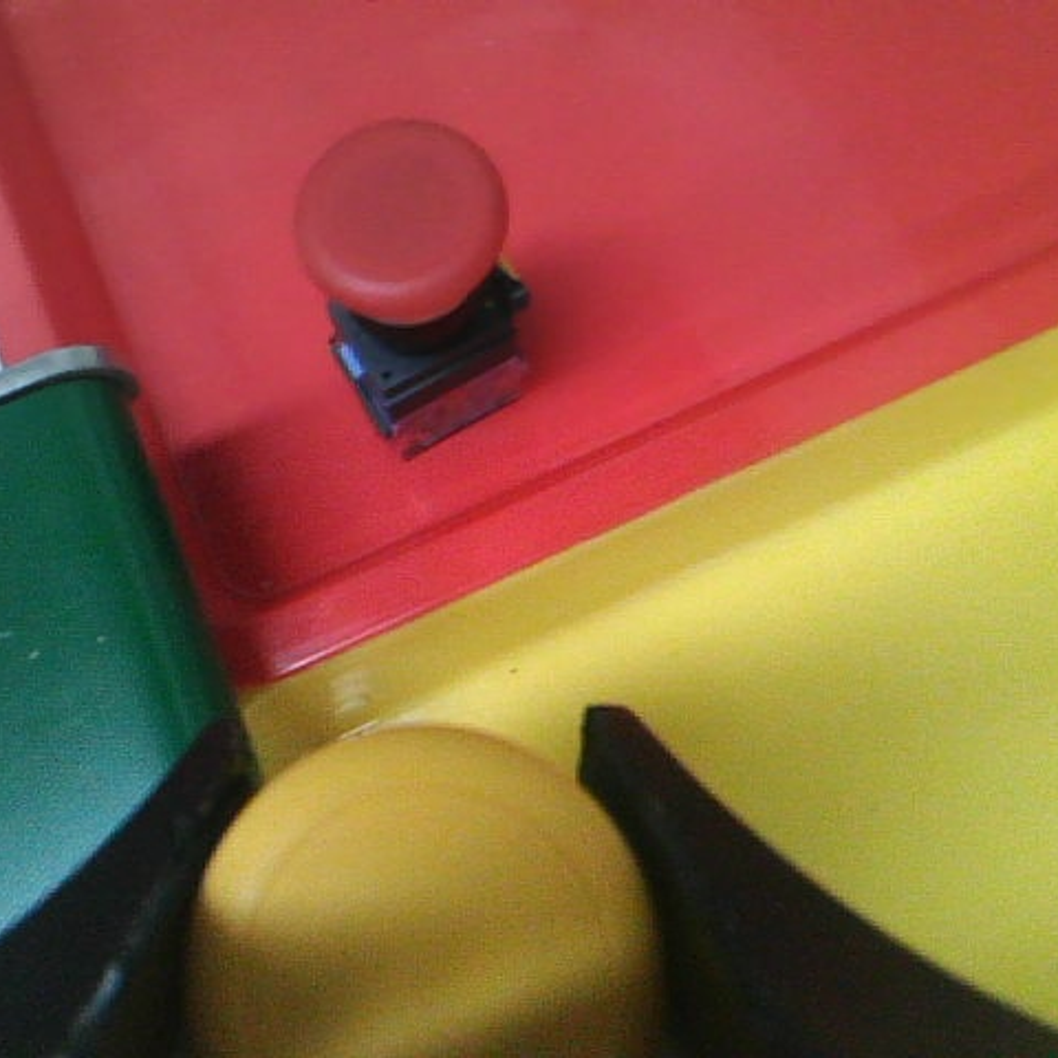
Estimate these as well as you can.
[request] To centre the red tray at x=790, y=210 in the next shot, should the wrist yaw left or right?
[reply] right
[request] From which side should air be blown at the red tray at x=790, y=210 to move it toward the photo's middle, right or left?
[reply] right
